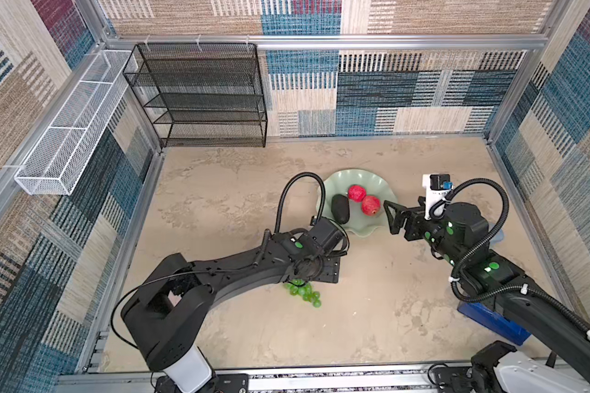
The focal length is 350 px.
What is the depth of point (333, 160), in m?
1.175
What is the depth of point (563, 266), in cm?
93.5
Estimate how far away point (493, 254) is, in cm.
62.3
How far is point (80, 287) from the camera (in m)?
0.851
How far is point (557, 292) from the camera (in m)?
0.932
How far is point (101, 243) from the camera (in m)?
0.940
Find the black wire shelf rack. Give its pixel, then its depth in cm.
(192, 95), 112.4 cm
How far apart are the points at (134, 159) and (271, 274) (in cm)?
77.0
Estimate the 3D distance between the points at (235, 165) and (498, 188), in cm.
80.2
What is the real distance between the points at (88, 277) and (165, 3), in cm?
72.0
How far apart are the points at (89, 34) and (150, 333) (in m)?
0.826
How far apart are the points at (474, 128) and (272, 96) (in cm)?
72.8
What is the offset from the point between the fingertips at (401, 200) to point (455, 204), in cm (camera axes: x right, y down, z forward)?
5.1, -0.8, -17.9
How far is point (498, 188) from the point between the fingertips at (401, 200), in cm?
22.5
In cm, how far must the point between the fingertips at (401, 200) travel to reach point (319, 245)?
24.2
